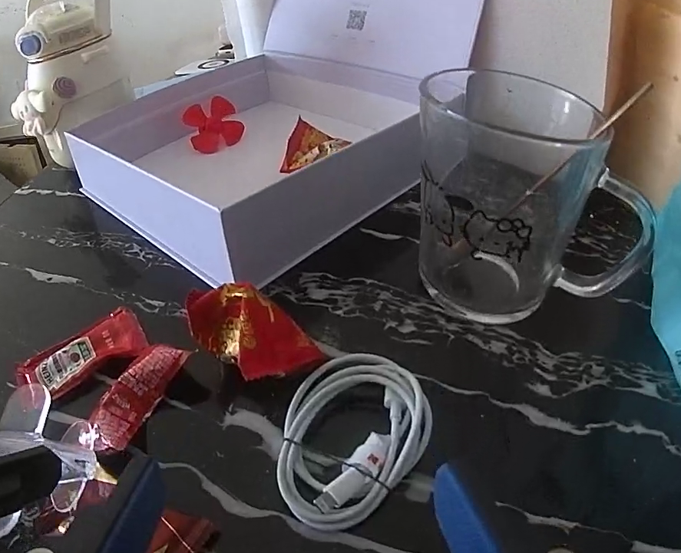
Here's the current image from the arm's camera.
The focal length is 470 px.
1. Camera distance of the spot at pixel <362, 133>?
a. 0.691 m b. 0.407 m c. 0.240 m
b.
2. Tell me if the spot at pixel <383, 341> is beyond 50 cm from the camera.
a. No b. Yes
a.
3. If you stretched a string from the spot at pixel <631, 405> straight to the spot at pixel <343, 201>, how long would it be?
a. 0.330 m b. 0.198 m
b.
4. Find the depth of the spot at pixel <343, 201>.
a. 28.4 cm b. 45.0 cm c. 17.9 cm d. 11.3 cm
a.
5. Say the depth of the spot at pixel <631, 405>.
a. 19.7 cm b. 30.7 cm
a.
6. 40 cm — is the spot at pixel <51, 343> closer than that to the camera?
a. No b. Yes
b.
